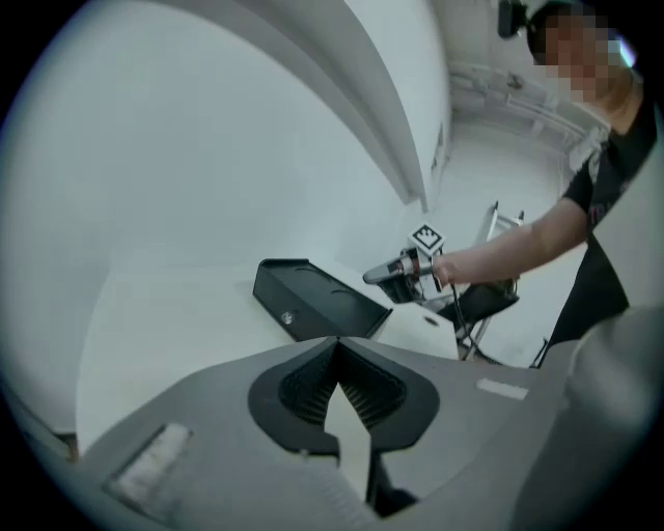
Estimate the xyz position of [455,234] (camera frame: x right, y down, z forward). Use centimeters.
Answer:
(154.1, -36.2, 165.0)

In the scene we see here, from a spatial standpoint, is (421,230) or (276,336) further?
(421,230)

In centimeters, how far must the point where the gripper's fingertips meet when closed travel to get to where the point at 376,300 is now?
42.2

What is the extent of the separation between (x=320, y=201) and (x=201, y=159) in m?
0.385

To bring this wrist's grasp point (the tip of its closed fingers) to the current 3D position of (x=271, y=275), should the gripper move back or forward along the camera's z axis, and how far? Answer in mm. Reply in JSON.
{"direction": "forward", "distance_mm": 148}

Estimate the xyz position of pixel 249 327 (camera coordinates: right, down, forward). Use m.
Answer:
(-0.135, 0.103, 0.226)

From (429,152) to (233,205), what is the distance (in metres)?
1.231

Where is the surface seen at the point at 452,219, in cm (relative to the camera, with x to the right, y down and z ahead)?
(150.8, -56.0, 164.9)

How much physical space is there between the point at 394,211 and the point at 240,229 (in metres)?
1.187

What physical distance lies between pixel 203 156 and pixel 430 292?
52.4 centimetres

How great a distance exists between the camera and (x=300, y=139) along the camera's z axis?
36.4 centimetres

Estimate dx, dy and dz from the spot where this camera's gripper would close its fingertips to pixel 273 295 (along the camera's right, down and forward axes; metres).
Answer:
(-0.111, 0.001, 0.149)

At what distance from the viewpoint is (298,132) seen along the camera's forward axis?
34.8 cm

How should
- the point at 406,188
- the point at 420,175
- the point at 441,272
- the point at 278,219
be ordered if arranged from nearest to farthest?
1. the point at 441,272
2. the point at 278,219
3. the point at 420,175
4. the point at 406,188

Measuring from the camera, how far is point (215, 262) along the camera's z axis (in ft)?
1.126

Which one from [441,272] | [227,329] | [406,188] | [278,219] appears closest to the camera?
[227,329]

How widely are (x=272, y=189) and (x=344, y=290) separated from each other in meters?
0.323

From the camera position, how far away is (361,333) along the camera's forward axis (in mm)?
194

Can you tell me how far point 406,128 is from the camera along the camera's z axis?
51.1 cm

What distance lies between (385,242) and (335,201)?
0.848 metres

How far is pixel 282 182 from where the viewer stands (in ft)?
1.292

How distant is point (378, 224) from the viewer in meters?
1.045

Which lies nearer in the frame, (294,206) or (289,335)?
(289,335)

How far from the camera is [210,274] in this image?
30.4 centimetres

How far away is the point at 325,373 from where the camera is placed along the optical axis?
0.090 metres

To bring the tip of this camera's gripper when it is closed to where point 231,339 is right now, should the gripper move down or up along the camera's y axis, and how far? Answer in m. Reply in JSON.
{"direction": "down", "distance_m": 0.056}
